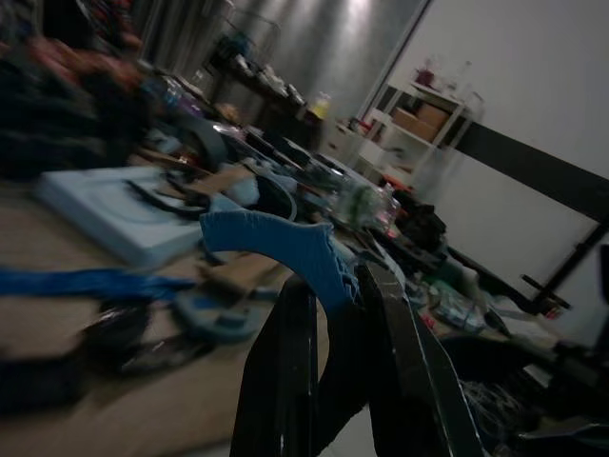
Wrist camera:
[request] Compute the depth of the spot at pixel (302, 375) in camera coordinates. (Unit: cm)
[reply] Depth: 7 centimeters.
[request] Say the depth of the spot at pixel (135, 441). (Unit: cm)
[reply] 20 centimeters, roughly.
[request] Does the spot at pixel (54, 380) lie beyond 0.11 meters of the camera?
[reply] yes
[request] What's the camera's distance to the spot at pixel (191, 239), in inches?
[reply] Close to 15 inches.
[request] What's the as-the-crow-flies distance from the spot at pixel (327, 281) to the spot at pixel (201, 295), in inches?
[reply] I'd say 10 inches.
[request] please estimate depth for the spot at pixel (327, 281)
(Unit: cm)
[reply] Close to 9 centimeters.
